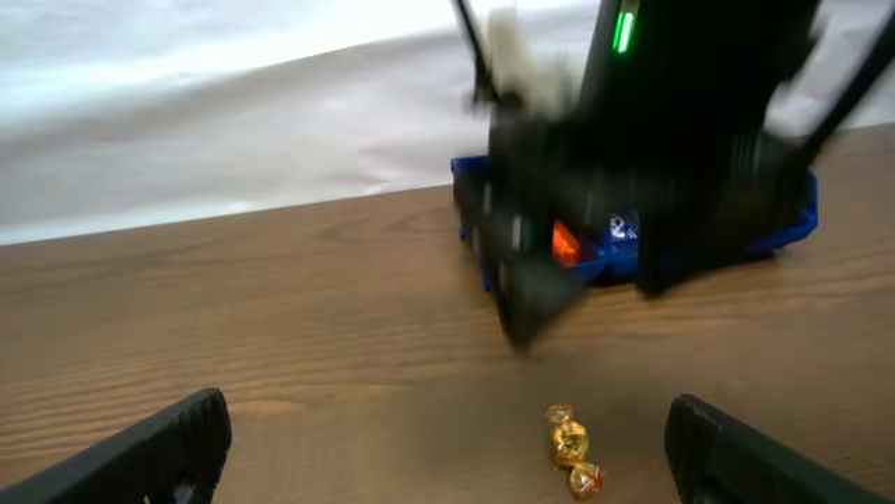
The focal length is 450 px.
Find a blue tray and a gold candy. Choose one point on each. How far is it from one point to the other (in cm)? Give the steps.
Blue tray: at (613, 265), depth ≈ 38.0 cm
Gold candy: at (569, 443), depth ≈ 26.4 cm
Difference across the image ≈ 12.3 cm
Depth difference = 38.0 - 26.4 = 11.6 cm
Total distance = sqrt(difference across the image^2 + depth difference^2) = sqrt(12.3^2 + 11.6^2) = 16.9 cm
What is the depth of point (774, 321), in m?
0.355
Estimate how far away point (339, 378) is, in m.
0.338
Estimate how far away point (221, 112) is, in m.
0.533
